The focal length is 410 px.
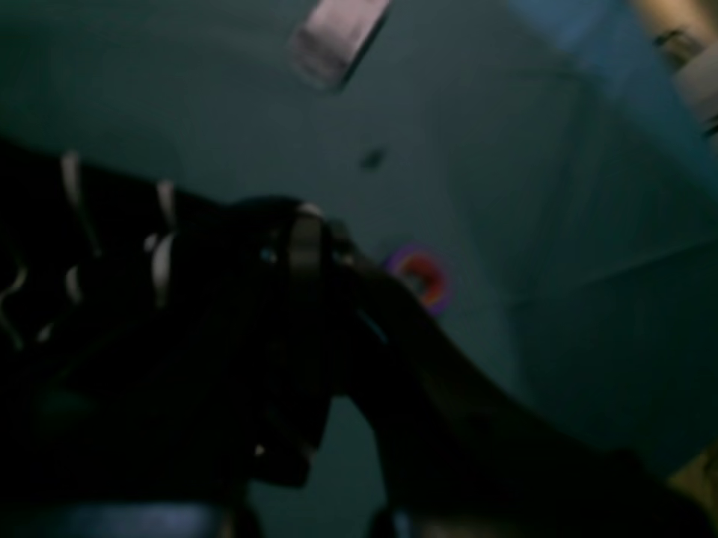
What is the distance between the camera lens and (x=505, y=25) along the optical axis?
19.91 inches

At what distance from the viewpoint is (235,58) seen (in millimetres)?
280

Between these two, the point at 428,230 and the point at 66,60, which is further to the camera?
the point at 428,230

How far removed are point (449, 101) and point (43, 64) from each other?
0.324m

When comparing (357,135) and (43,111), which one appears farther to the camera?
(357,135)

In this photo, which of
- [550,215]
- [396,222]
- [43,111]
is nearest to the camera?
[43,111]

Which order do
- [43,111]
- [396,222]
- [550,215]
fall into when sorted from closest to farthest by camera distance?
[43,111] < [396,222] < [550,215]

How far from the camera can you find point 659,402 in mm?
434

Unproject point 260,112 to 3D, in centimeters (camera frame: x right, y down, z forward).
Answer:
(-6.8, -10.8, 27.6)

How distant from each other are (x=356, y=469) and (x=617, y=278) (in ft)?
1.235

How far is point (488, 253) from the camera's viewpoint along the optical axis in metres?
0.357

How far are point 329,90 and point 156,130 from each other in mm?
142

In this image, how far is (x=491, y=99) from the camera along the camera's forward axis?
44.2 cm

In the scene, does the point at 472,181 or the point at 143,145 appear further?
the point at 472,181

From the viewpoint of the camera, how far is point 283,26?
316mm

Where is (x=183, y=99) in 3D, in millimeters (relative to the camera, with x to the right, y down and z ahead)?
(-110, -106, 247)

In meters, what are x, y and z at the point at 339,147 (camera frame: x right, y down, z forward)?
(-0.016, -0.090, 0.303)

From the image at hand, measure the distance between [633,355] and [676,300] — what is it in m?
0.150

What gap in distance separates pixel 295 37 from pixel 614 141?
46.0 centimetres

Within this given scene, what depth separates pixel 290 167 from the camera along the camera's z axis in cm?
27.4

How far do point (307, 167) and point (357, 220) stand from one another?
5.1cm

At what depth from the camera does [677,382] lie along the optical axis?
46.8 cm

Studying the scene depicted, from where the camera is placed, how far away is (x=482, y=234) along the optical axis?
362 millimetres
